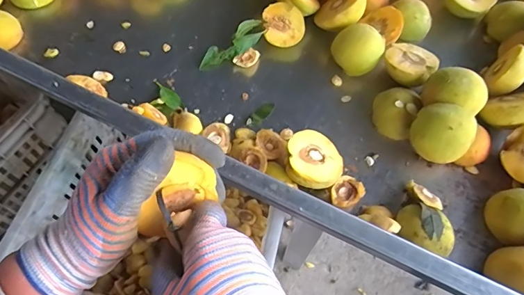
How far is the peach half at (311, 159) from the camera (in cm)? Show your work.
Endpoints: (314, 130), (314, 189)
True size ≈ 6.3 cm
Apparent size = 189 − 130 = 59 px
Focal length ≈ 390 px
Depth = focal length × true size / apparent size = 390 × 6.3 / 59 = 41.6 cm
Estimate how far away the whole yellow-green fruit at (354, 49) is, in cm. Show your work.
Endpoints: (339, 66), (377, 30)
True size ≈ 6.5 cm
Apparent size = √((377 − 339)² + (66 − 30)²) = 52 px
Depth = focal length × true size / apparent size = 390 × 6.5 / 52 = 48.8 cm
